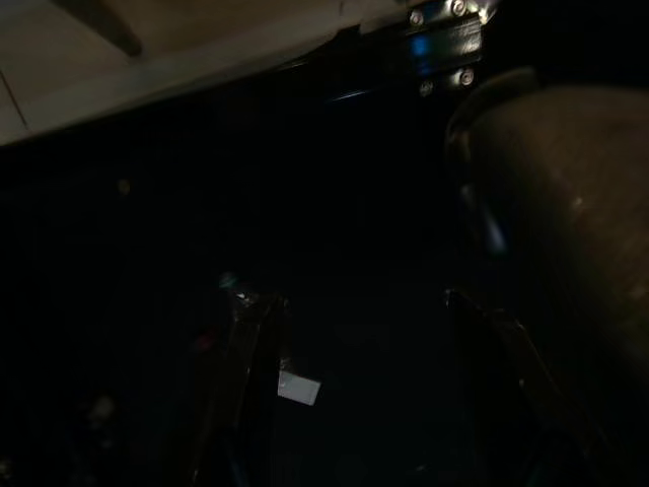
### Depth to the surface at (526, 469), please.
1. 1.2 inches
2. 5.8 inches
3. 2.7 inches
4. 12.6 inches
3

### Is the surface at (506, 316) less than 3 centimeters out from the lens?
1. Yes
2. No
2

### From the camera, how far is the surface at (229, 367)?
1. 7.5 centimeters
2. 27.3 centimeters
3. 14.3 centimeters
1

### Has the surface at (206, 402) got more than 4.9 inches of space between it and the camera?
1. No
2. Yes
1

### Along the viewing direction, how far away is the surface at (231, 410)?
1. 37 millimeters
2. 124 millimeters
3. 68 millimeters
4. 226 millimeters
3

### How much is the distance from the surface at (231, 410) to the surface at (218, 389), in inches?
0.2 inches

